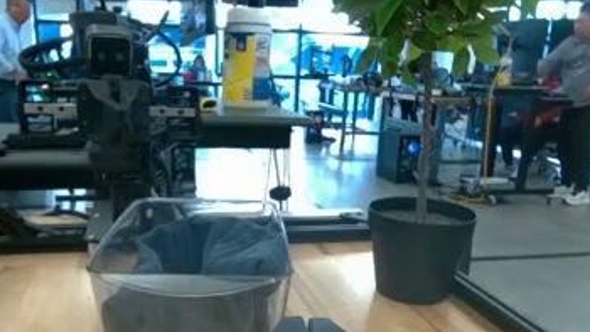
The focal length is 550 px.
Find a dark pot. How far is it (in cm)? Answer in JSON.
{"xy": [420, 250], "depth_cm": 57.6}
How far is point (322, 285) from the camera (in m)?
0.655
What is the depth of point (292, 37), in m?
4.483
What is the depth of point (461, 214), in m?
0.623
